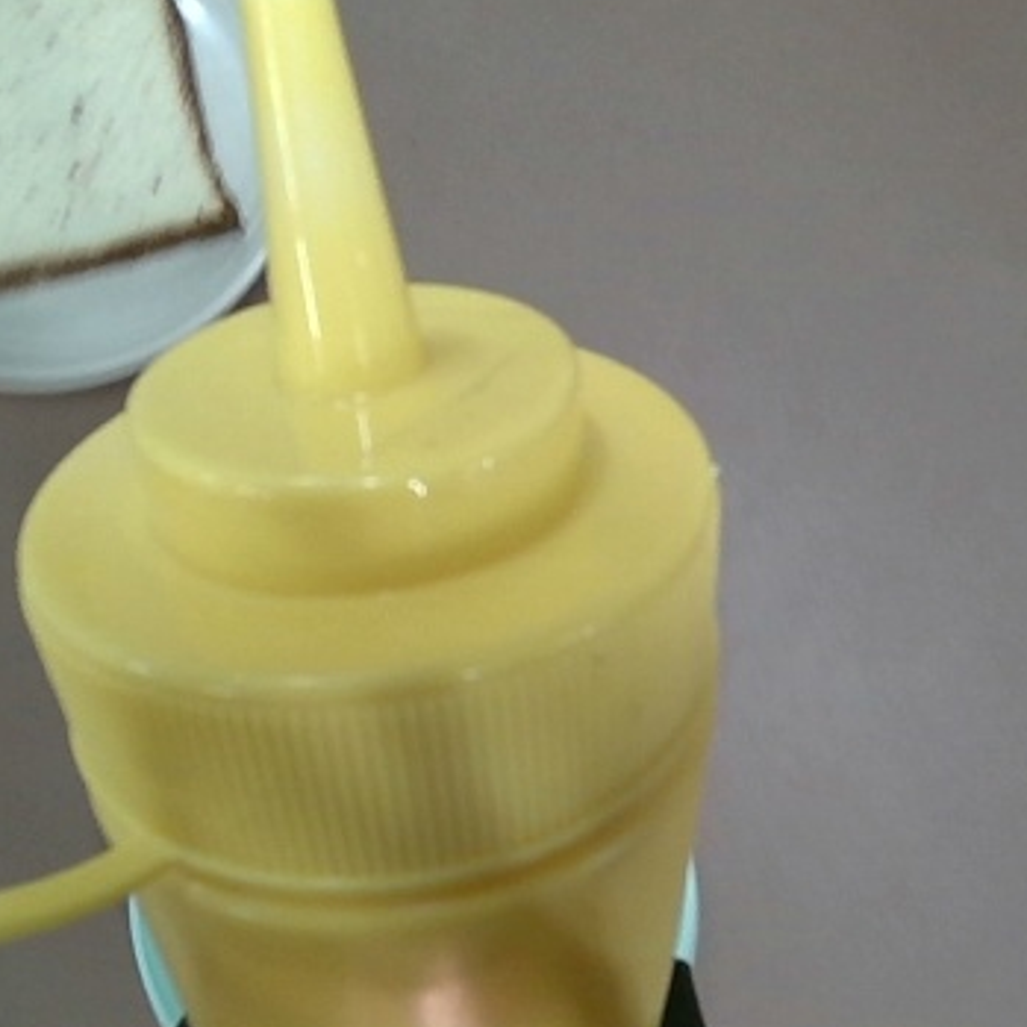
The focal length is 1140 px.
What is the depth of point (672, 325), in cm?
41.8
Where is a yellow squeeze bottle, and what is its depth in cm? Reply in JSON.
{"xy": [369, 584], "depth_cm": 8.2}
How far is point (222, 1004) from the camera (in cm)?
10.6
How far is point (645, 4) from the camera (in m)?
0.416
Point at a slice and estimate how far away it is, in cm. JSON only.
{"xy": [42, 48], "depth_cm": 40.5}
